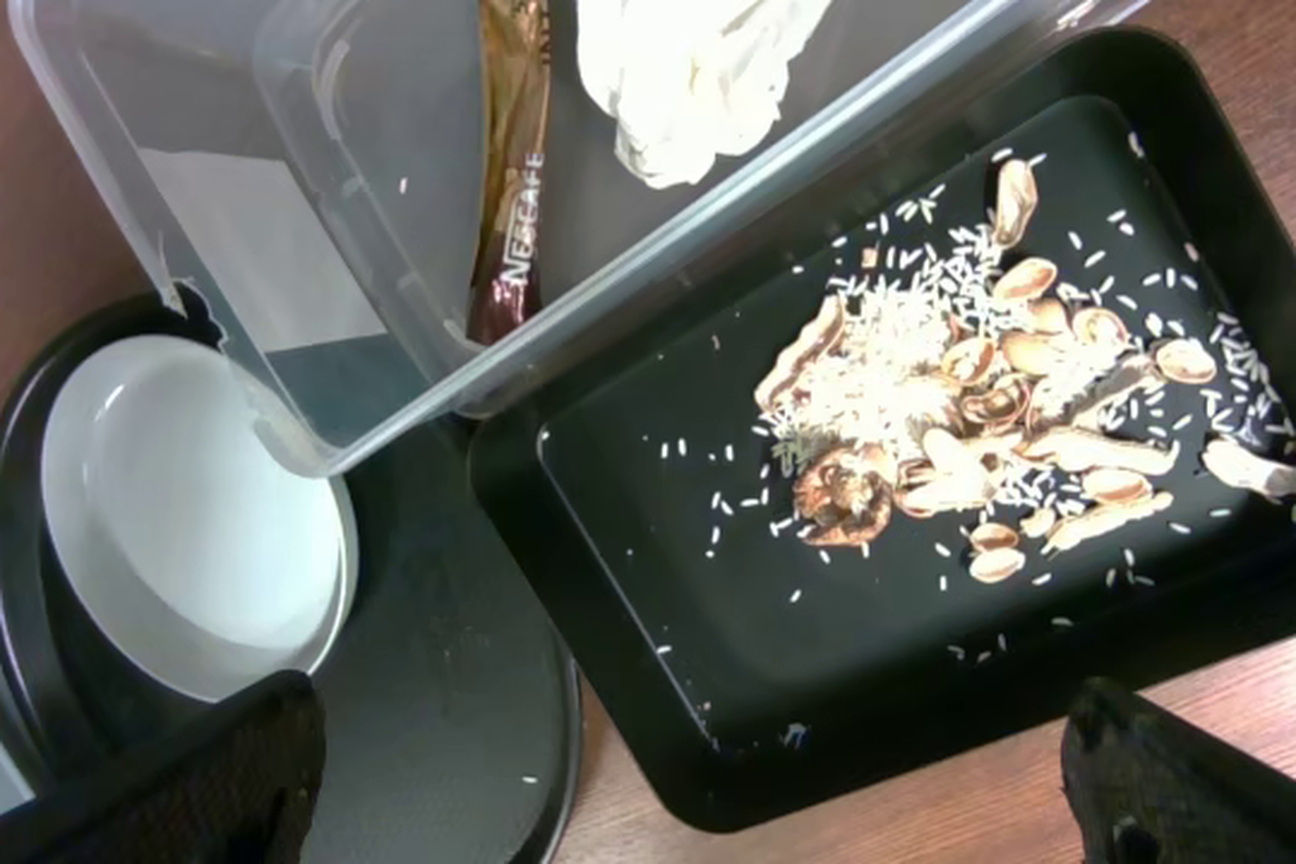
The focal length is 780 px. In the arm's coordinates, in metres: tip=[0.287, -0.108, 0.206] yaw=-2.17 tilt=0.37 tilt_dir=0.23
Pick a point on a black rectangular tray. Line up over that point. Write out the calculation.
Black rectangular tray: pixel (783, 694)
Where the gripper would land: (845, 427)
Gap right in the picture: about -0.021 m
Gap up in the picture: about -0.117 m
Picture right, in the arm's axes = (cos(yaw), sin(yaw)) = (cos(-2.17), sin(-2.17)) = (-0.564, -0.826)
Picture up, in the arm's axes = (-sin(yaw), cos(yaw)) = (0.826, -0.564)
Move = gap right * picture right + gap up * picture up = -0.021 * (-0.564, -0.826) + (-0.117) * (0.826, -0.564) = (-0.085, 0.083) m
Target = tip + move = (0.287, -0.108) + (-0.085, 0.083) = (0.202, -0.025) m
Length of the move = sqrt((-0.085)^2 + 0.083^2) = 0.119 m
Lined up before the move (within 0.02 m)? 0.119 >= 0.02, so no
